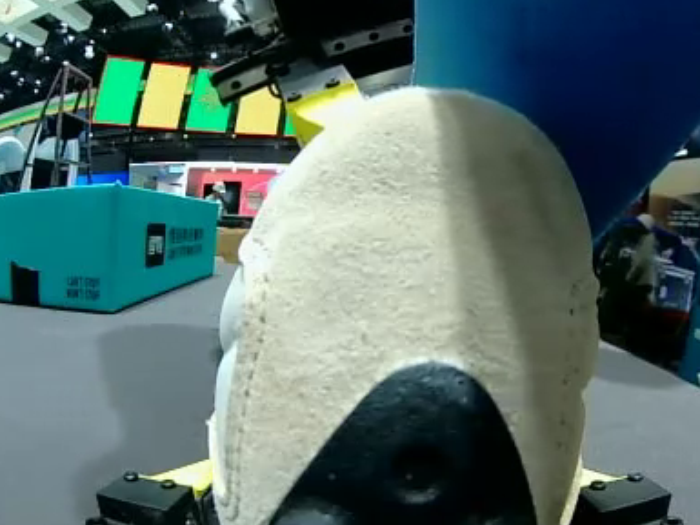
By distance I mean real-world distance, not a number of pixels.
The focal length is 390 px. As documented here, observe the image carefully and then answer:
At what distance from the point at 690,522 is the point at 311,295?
180mm

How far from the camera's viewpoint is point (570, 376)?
2.30 inches

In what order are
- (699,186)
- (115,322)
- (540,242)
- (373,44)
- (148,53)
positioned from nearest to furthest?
(540,242) < (373,44) < (115,322) < (699,186) < (148,53)

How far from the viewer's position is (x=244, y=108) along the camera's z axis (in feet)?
15.795

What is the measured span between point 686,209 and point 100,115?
24.333ft

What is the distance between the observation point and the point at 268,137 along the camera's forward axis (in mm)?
4927

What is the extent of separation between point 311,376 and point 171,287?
0.534m

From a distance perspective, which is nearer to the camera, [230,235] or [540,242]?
[540,242]

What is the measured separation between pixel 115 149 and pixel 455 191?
6018 mm

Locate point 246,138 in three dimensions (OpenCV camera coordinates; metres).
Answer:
(-1.419, -1.693, 4.921)

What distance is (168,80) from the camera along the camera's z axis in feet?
15.545

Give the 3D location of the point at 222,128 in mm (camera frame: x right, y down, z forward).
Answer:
(-1773, -1884, 4904)

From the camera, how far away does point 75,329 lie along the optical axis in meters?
0.300

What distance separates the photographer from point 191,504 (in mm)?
73

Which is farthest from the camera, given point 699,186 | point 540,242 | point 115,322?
point 699,186

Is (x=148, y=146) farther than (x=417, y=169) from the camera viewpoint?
Yes

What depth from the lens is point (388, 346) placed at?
0.060m

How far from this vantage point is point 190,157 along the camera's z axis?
4.872 m

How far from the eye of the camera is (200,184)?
15.172 feet

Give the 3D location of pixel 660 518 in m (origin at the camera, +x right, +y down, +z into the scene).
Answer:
(0.069, 0.055, 0.050)

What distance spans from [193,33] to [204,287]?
216.67 inches

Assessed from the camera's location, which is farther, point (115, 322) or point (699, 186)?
point (699, 186)
